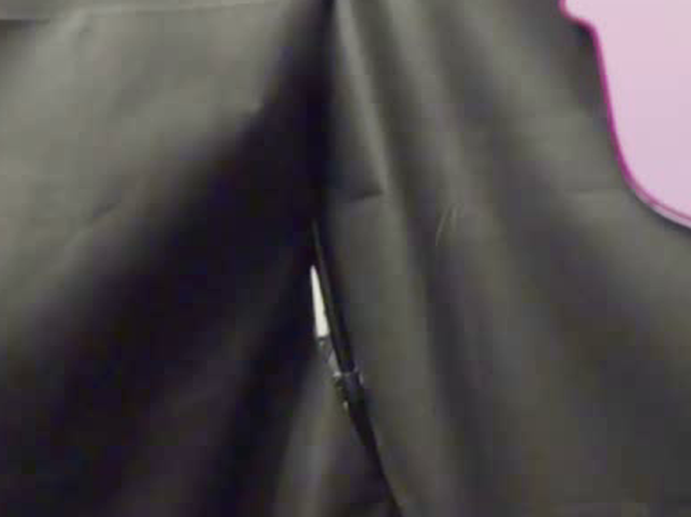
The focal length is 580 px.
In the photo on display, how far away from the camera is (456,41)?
15.28 inches

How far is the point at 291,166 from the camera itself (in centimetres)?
48.0

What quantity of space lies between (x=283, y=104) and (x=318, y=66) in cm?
4.7

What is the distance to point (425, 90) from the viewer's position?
1.308 ft

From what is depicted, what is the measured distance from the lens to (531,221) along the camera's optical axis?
35.9 centimetres

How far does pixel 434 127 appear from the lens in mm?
395

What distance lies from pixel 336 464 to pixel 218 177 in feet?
0.922

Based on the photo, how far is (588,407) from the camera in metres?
0.337

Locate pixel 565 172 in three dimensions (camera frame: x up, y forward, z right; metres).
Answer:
(0.065, 0.349, 0.135)

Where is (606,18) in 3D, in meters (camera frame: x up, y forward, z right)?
(0.192, 0.337, 0.158)

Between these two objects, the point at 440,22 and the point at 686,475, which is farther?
the point at 440,22

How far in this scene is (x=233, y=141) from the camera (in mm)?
472

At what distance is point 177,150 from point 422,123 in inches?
7.97

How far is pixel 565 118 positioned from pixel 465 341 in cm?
18.4

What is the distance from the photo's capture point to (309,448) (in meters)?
0.474

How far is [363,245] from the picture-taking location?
1.437 ft

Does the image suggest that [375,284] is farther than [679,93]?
Yes

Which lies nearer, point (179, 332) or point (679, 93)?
point (679, 93)

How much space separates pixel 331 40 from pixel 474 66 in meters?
0.148

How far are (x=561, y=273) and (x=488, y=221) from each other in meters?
0.063

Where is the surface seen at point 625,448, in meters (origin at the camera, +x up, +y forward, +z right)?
(-0.140, 0.322, 0.172)
